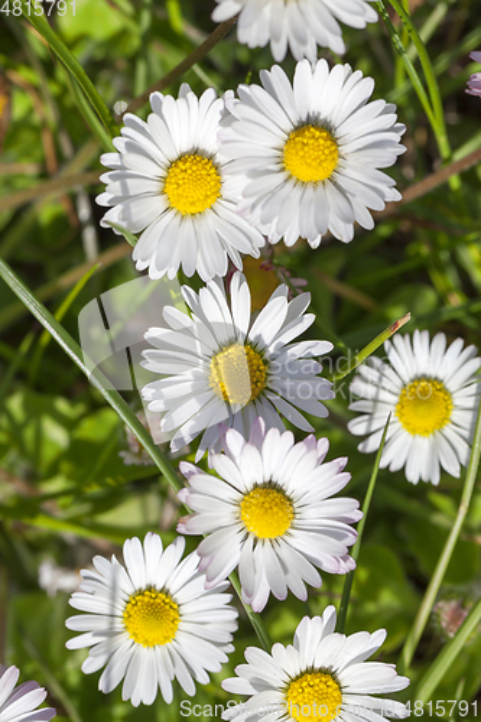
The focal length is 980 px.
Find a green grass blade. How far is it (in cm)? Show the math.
Location: (360, 536)
Endpoints: (340, 631), (389, 415)
Apparent span = sqrt((389 - 340)^2 + (631 - 415)^2) = 221 px
Actual span ≈ 2.7 cm
Distance from the camera = focal length * actual span / apparent span = 980 * 2.7 / 221 = 12.0 cm
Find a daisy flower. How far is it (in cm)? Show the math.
Location: (176, 189)
Endpoints: (153, 93), (204, 279)
Apparent span = sqrt((204 - 153)^2 + (279 - 93)^2) = 193 px
Actual span ≈ 2.4 cm
Distance from the camera = focal length * actual span / apparent span = 980 * 2.4 / 193 = 12.2 cm
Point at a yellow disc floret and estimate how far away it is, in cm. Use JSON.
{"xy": [152, 618], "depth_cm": 12.5}
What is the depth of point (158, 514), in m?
0.161
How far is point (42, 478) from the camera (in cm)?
16.6
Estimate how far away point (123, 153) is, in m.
0.119
